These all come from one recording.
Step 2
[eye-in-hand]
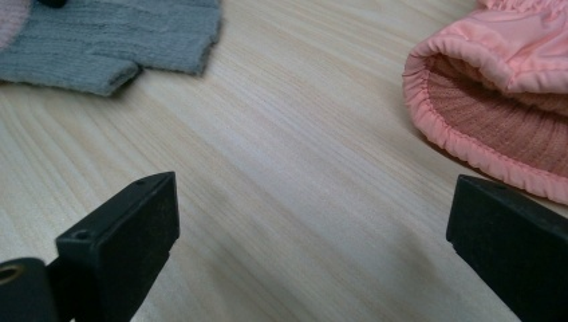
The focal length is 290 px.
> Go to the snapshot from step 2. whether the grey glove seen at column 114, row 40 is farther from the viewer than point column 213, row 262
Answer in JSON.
{"answer": true}
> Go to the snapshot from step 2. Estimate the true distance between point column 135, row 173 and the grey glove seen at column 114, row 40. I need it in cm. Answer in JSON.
{"answer_cm": 8.1}
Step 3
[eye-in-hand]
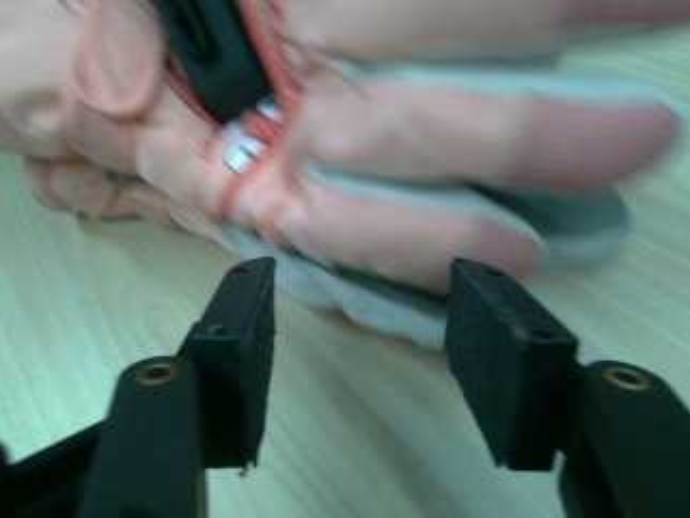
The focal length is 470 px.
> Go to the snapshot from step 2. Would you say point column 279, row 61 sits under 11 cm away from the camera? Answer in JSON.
{"answer": false}
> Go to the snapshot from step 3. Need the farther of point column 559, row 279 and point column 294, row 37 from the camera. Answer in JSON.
{"answer": "point column 559, row 279"}
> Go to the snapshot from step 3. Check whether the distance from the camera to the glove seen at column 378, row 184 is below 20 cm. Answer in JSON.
{"answer": true}
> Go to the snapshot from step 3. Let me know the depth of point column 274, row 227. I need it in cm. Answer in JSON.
{"answer_cm": 13.7}
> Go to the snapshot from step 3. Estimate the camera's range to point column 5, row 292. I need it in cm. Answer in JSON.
{"answer_cm": 17.6}
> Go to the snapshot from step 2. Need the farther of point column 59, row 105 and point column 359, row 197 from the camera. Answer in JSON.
{"answer": "point column 59, row 105"}
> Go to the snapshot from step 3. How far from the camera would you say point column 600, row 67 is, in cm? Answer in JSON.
{"answer_cm": 22.6}
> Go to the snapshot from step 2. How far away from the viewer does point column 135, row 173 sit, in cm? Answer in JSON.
{"answer_cm": 12.8}
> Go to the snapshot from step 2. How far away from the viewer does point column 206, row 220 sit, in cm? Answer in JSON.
{"answer_cm": 11.6}
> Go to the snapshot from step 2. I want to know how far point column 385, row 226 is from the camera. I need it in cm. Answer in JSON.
{"answer_cm": 11.3}
